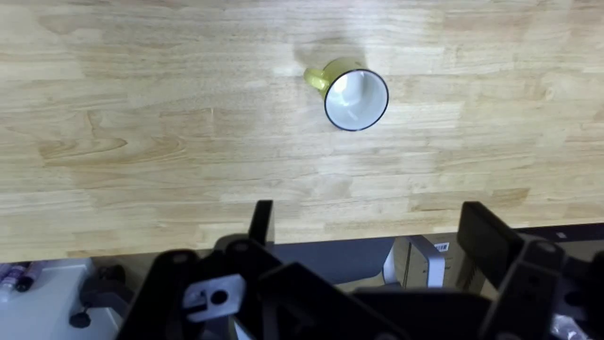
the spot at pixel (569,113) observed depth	0.66 m
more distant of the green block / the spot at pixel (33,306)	Green block not visible
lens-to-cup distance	0.59 m
